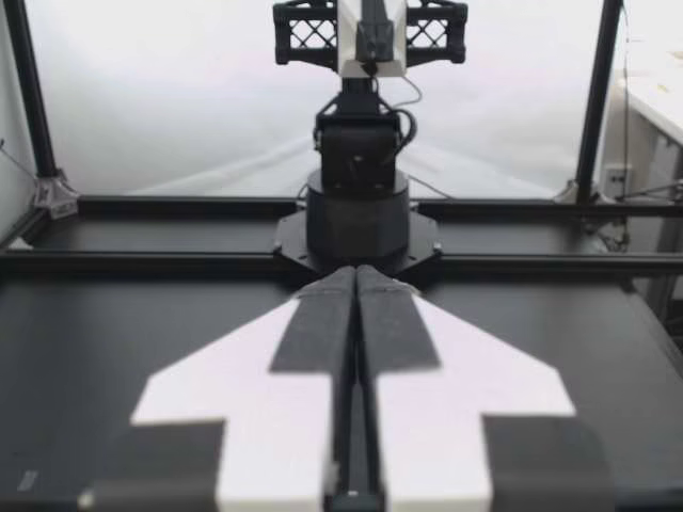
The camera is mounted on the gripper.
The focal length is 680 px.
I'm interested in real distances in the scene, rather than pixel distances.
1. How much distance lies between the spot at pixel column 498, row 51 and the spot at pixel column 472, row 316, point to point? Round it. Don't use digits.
forty-six centimetres
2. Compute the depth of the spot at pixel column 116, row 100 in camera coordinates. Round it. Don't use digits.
one hundred one centimetres
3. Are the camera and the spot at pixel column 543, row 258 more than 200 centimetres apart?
no
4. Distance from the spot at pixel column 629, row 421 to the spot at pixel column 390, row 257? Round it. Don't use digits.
thirty-two centimetres
